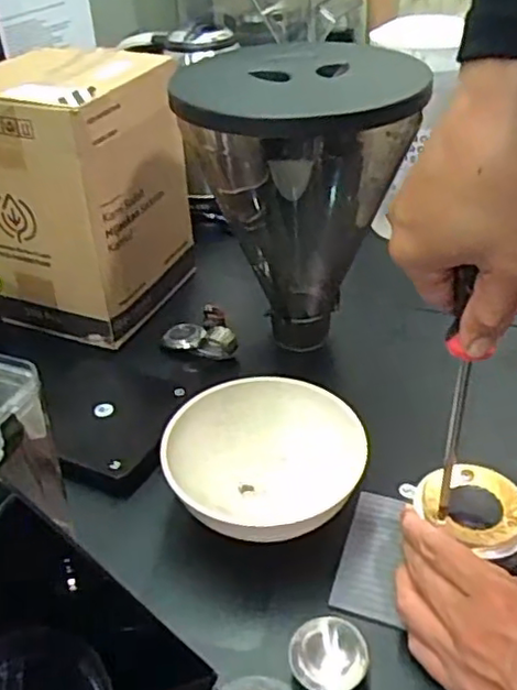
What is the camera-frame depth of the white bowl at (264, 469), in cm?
50.2
